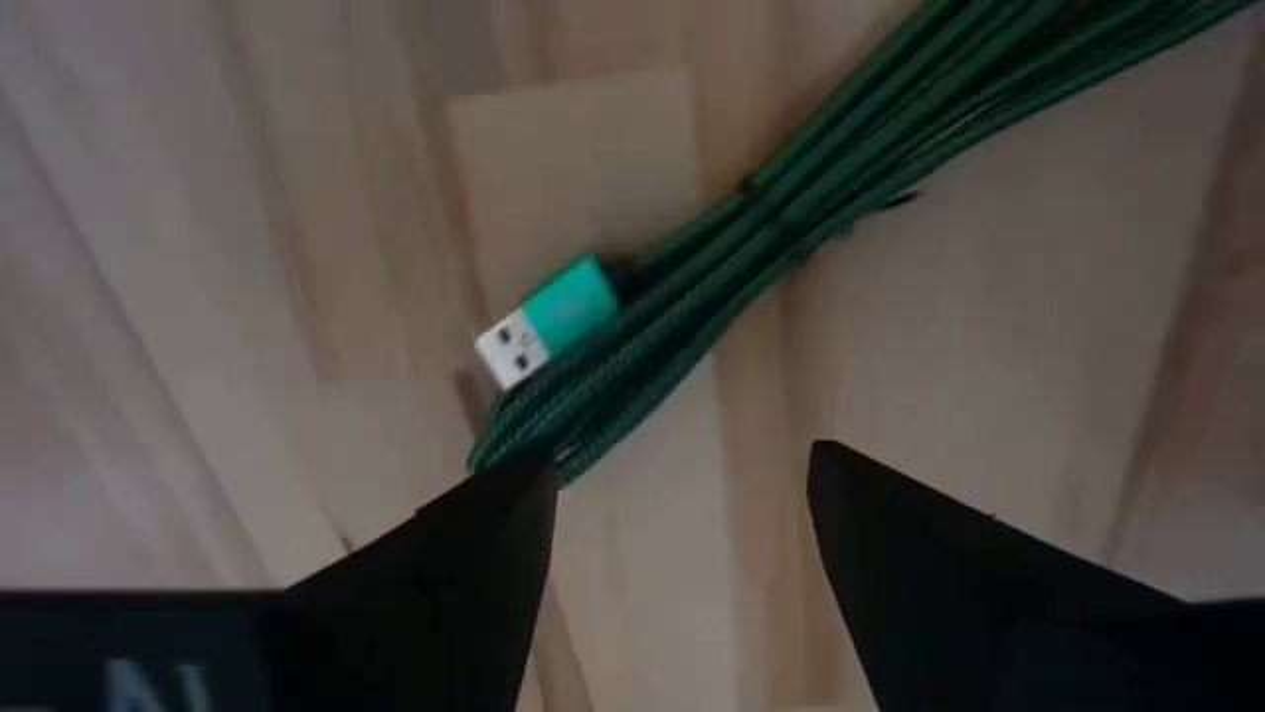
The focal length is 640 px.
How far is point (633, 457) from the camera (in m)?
0.143
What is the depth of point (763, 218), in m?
0.114
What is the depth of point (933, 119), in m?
0.106
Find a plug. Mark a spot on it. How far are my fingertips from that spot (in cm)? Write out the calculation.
Where the fingertips would meet: at (696, 474), depth ≈ 11.0 cm
Plug: at (568, 307), depth ≈ 11.8 cm
Ahead = object depth − fingertip depth = 11.8 − 11.0 = 0.8 cm
Right of the fingertips ≈ -2.3 cm
Down from the fingertips ≈ -2.9 cm
Total distance = √(ahead² + right² + down²) = √(0.8² + (-2.3)² + (-2.9)²) = 3.8 cm
